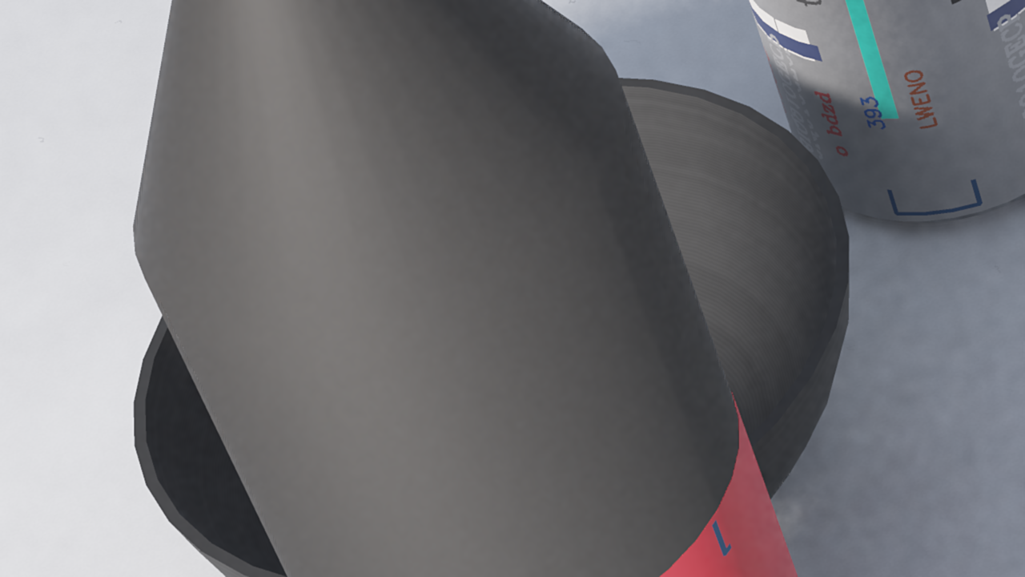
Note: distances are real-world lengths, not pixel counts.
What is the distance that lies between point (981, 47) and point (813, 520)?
12.2 cm

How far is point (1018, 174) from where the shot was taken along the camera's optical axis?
3.112 ft

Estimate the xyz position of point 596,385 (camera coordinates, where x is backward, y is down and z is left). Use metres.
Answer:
(-0.648, 0.016, -0.014)

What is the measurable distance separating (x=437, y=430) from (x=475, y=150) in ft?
0.16

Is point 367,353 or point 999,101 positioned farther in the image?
point 999,101

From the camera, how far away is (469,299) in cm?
62.4

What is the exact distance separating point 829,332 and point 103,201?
0.945 ft

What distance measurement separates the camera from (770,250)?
926 mm

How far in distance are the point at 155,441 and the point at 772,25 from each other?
0.18 m

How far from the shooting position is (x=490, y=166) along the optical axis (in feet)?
2.05

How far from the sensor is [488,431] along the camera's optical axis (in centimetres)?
64.1

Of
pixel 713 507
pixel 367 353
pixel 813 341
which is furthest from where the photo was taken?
pixel 813 341

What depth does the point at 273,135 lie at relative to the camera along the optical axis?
0.62 meters

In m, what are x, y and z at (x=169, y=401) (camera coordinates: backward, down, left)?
(-0.919, 0.027, 0.082)

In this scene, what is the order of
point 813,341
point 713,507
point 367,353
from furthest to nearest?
point 813,341 → point 713,507 → point 367,353

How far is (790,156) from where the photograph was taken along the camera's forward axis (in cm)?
90.8

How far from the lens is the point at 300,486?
2.156 ft

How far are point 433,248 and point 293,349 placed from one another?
29mm

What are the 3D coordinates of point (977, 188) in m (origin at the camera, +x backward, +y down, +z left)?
(-0.948, -0.025, -0.114)

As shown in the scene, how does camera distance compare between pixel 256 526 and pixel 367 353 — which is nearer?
pixel 367 353

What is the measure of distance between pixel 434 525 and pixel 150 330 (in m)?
0.38

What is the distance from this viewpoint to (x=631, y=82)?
94.4cm
